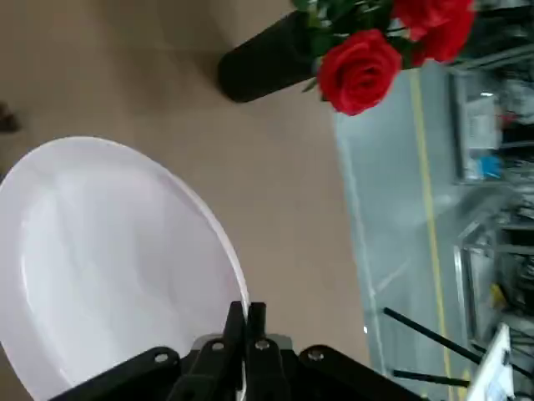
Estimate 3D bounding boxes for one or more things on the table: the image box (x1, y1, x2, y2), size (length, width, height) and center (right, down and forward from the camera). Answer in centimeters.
black vase: [218, 12, 314, 103], [8.8, 3.5, 19.5], [-1.6, -21.8, 52.7] cm

